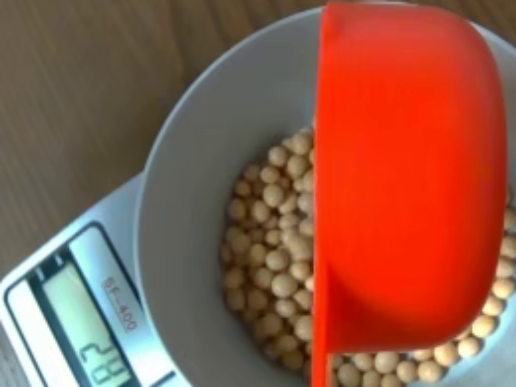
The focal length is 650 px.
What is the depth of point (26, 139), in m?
0.283
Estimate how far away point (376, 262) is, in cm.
9.4
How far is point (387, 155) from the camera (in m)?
0.093
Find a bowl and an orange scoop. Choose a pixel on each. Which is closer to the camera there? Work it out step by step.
Bowl: pixel (245, 106), depth ≈ 19.0 cm
Orange scoop: pixel (411, 118), depth ≈ 9.4 cm
Compare the depths: 9.4 < 19.0
Answer: orange scoop
